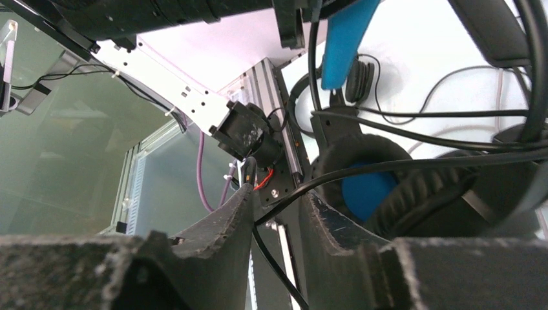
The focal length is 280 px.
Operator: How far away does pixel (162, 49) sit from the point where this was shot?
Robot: Close to 0.675 m.
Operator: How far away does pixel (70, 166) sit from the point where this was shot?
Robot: Close to 1.251 m.
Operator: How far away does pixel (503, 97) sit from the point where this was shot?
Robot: Close to 0.364 m.
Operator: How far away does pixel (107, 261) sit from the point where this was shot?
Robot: Close to 0.033 m.
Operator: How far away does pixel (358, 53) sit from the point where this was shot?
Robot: Close to 0.541 m.
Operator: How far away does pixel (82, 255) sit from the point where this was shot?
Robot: Close to 0.034 m.
